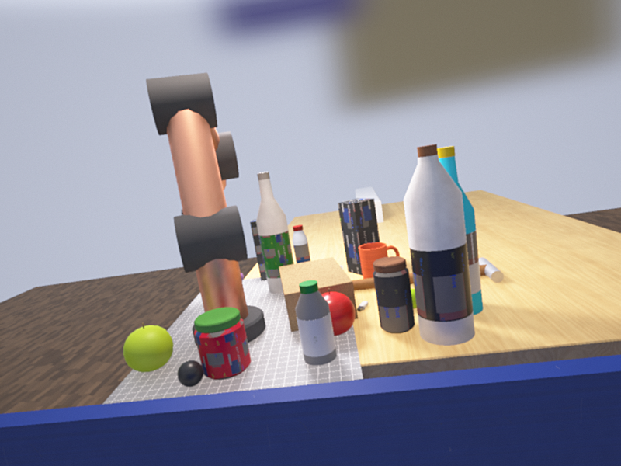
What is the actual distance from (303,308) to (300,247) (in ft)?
1.828

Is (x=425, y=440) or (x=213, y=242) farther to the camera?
(x=213, y=242)

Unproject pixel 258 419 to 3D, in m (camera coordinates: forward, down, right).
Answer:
(0.311, 0.139, -0.039)

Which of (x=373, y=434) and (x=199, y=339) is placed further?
(x=199, y=339)

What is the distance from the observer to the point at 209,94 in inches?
31.60

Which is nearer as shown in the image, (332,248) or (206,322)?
(206,322)

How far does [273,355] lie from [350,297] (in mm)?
186

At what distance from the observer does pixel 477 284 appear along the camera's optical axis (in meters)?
0.744

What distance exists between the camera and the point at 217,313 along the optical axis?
685 mm

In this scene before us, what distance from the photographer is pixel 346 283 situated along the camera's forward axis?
31.34 inches

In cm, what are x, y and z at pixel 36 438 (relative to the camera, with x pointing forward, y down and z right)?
(33.3, 16.4, -21.9)

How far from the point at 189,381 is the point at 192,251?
22.3cm

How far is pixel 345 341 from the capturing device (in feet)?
2.374

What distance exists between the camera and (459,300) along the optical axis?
64.2 cm

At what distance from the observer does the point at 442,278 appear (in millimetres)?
635

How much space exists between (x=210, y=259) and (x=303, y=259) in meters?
0.471

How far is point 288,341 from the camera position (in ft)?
2.495
